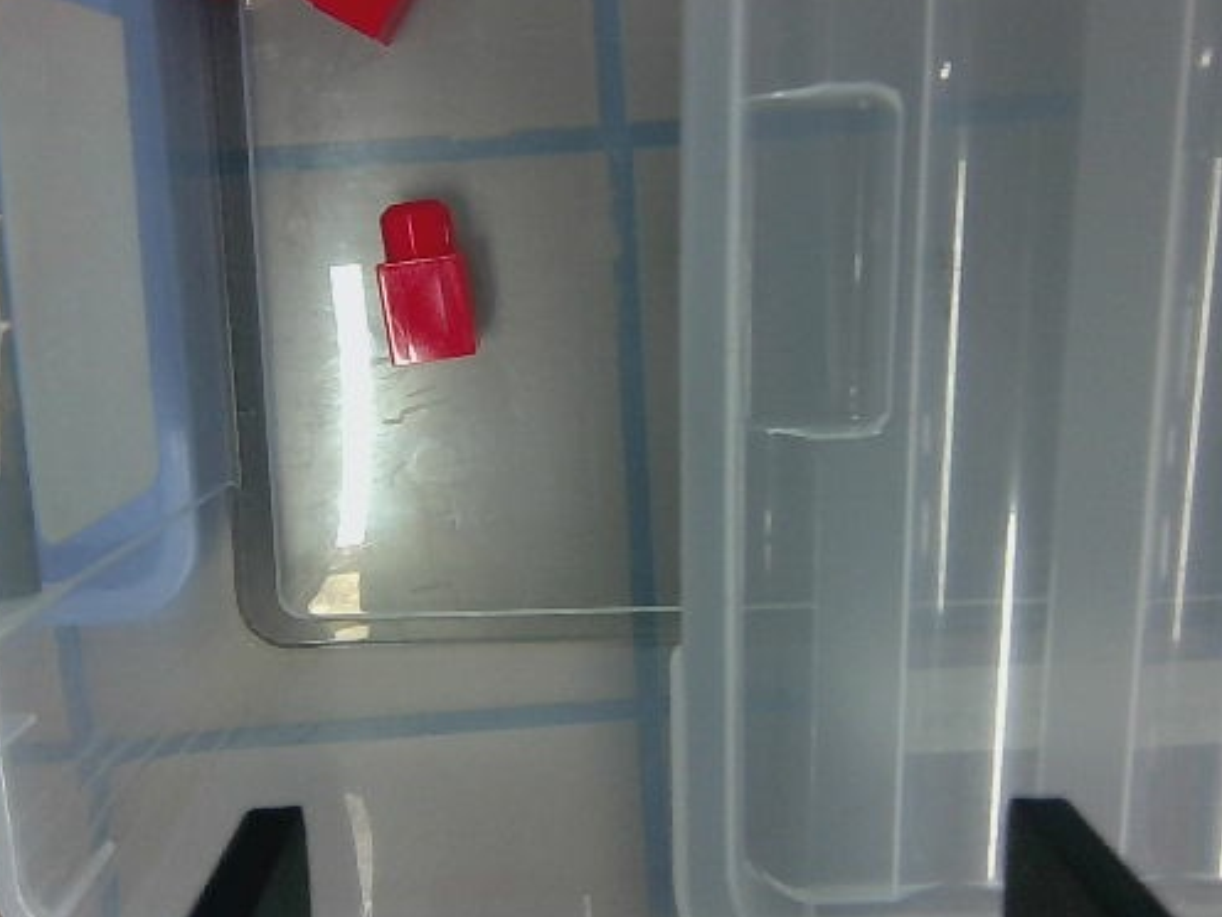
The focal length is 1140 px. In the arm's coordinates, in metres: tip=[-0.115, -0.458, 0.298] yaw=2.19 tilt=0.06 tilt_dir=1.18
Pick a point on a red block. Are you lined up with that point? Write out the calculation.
Red block: pixel (424, 289)
Spot straight below the gripper: (574, 440)
Offset right in the picture ≈ -0.054 m
Offset up in the picture ≈ 0.064 m
Picture right, in the arm's axes = (cos(yaw), sin(yaw)) = (cos(2.19), sin(2.19)) = (-0.580, 0.814)
Picture up, in the arm's axes = (-sin(yaw), cos(yaw)) = (-0.814, -0.580)
Move = offset right · picture right + offset up · picture up = -0.054 · (-0.580, 0.814) + 0.064 · (-0.814, -0.580) = (-0.021, -0.081) m
Target = tip + move = (-0.115, -0.458) + (-0.021, -0.081) = (-0.136, -0.539) m
Length of the move = √((-0.021)² + (-0.081)²) = 0.084 m
Lined up (within 0.02 m)? 0.084 ≥ 0.02, so no
